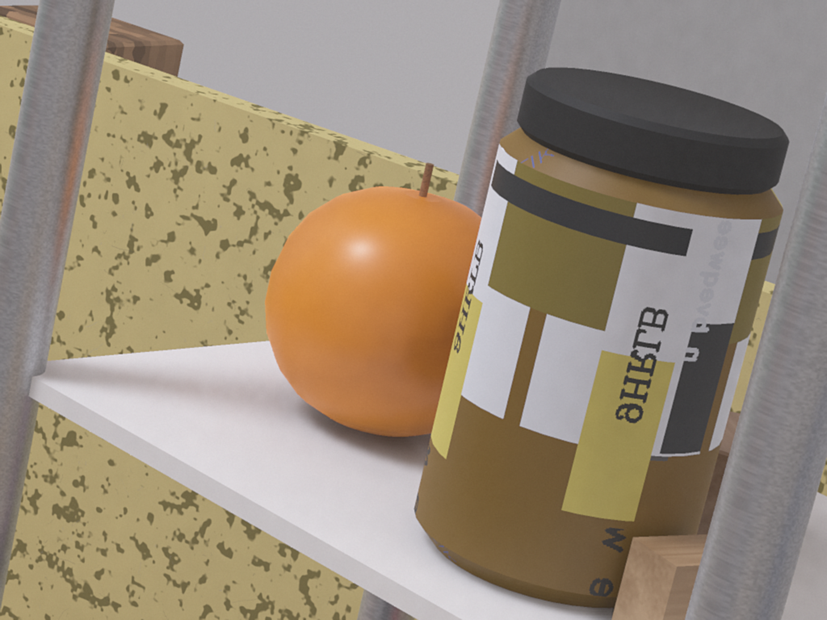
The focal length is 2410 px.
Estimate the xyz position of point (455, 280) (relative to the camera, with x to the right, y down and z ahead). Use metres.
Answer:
(0.012, -0.009, 0.703)

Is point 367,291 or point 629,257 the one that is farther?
point 367,291

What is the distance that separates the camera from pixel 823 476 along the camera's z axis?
1.027 meters

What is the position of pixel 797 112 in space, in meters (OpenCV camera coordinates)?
(0.750, -0.385, 4.701)

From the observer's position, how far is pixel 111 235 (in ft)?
3.972

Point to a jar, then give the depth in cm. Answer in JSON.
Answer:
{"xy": [599, 331], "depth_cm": 61.1}

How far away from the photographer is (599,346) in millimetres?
612

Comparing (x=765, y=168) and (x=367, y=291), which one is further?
(x=367, y=291)

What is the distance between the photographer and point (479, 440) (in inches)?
24.83

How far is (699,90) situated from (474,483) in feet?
14.655

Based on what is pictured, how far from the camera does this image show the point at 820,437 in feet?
1.756

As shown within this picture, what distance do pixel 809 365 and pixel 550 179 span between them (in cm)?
10.7

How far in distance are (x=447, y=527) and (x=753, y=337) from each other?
0.422 meters

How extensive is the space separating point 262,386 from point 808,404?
265 millimetres

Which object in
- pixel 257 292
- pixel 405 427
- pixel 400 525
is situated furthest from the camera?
pixel 257 292

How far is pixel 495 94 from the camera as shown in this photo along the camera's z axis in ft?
2.779

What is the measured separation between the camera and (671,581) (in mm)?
612

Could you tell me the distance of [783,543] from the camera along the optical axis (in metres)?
0.541
